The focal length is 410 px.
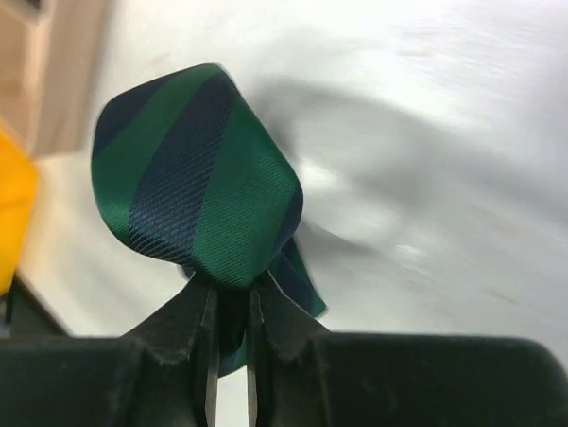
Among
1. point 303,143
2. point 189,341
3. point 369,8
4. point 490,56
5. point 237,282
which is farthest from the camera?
point 303,143

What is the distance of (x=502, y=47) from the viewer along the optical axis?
19.7 cm

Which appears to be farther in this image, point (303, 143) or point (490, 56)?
point (303, 143)

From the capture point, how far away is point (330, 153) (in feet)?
0.827

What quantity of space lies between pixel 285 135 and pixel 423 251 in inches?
4.24

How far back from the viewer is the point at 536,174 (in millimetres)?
202

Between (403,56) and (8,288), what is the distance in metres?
0.575

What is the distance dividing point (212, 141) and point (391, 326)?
186 millimetres

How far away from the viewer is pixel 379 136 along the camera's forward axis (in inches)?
9.24

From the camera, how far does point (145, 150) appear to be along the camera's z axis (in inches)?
4.55

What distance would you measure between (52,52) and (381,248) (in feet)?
0.919

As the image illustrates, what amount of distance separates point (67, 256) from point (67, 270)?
19 mm

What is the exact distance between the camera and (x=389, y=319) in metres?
0.257

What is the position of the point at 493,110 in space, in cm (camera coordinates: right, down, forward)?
(9.9, -4.9, 20.5)

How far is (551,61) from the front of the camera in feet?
0.622

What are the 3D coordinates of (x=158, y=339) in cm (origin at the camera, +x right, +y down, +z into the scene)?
(-2.3, 2.3, 7.4)

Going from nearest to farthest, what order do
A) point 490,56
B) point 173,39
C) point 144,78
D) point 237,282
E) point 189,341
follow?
1. point 189,341
2. point 237,282
3. point 490,56
4. point 173,39
5. point 144,78

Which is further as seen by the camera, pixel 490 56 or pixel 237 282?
pixel 490 56

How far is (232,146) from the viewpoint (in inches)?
4.71

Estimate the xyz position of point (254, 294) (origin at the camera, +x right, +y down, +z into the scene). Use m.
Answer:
(-0.008, 0.021, 0.105)

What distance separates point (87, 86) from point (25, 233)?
24.7cm

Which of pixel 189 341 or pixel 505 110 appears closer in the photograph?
pixel 189 341

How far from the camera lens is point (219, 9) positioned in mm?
268
